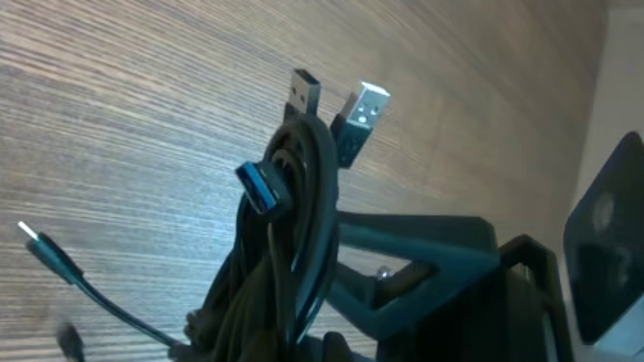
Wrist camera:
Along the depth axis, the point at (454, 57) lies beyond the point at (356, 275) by 30.9cm.
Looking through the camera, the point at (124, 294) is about 27.0cm away.
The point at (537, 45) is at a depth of 64.0cm.
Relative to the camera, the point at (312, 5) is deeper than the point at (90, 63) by 10.4cm.
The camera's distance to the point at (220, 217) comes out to 31.2cm.
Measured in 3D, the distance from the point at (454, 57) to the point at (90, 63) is 35.7cm.
